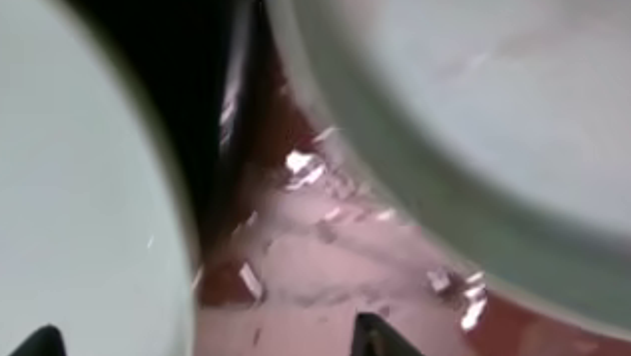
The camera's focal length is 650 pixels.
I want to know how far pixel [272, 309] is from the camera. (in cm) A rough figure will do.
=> 21 cm, roughly.
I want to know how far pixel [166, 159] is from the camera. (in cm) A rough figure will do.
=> 18 cm, roughly.
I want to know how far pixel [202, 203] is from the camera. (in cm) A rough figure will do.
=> 19 cm, roughly.
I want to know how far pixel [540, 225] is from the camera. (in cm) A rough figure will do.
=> 17 cm, roughly.
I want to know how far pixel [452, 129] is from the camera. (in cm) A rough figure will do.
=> 17 cm, roughly.
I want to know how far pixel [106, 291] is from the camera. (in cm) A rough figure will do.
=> 21 cm, roughly.
